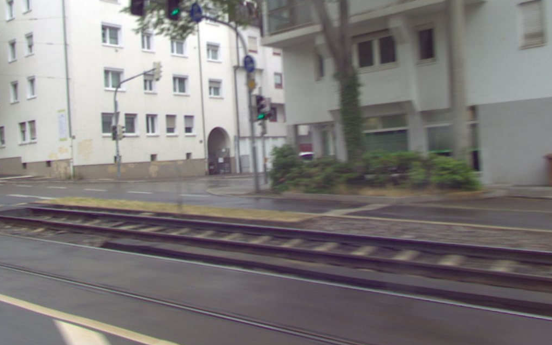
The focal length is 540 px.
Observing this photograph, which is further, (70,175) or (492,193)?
(70,175)

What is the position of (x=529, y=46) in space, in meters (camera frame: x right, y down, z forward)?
(7.37, -3.61, 16.82)

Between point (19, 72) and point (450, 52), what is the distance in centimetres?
2788

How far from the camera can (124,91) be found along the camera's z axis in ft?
111

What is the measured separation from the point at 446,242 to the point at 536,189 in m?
8.36

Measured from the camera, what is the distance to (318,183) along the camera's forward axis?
1621 centimetres

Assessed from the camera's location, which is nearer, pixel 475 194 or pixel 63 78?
pixel 475 194

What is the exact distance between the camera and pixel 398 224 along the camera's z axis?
33.2 feet

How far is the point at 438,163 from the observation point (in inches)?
578

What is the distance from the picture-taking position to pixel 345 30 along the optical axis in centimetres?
1628

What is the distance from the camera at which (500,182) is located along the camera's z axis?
17.5 metres

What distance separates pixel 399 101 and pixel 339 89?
2.14 meters

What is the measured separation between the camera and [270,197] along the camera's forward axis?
16.7 m

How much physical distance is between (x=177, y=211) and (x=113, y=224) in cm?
153

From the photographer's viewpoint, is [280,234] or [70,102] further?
[70,102]

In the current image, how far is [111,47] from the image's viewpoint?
32.9 m

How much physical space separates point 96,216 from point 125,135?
73.5 ft

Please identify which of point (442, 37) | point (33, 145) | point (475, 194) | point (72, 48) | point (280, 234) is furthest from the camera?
point (33, 145)

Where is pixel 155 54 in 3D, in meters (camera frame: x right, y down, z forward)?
(-8.16, -7.74, 36.00)

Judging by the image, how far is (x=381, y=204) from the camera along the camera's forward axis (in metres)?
14.2

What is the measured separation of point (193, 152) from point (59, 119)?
10066 mm

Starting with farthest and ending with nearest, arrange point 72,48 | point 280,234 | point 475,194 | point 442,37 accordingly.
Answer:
point 72,48, point 442,37, point 475,194, point 280,234

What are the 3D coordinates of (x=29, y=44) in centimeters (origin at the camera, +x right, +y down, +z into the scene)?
(-1603, -807, 3362)
